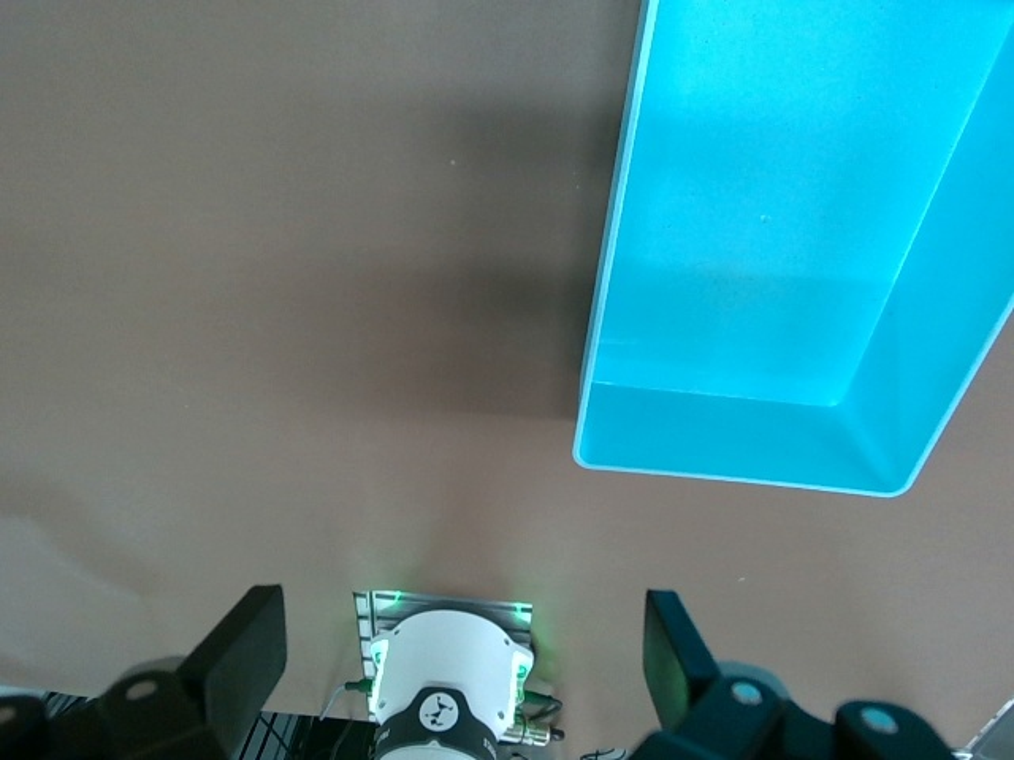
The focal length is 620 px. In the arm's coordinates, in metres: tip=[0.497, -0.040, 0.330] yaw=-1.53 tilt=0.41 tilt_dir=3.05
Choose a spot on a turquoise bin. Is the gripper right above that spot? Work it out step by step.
Turquoise bin: pixel (804, 293)
Spot straight below the gripper: (515, 236)
Error right in the image ≈ 0.218 m
Error up in the image ≈ -0.041 m
Image right, in the arm's axes = (cos(yaw), sin(yaw)) = (cos(-1.53), sin(-1.53)) = (0.041, -0.999)
Image up, in the arm's axes = (-sin(yaw), cos(yaw)) = (0.999, 0.041)
Move = error right × image right + error up × image up = 0.218 × (0.041, -0.999) + (-0.041) × (0.999, 0.041) = (-0.032, -0.219) m
New position = tip + move = (0.497, -0.040) + (-0.032, -0.219) = (0.465, -0.259) m
Distance to move = √((-0.032)² + (-0.219)²) = 0.221 m
Lined up (within 0.02 m)? 0.221 ≥ 0.02, so no
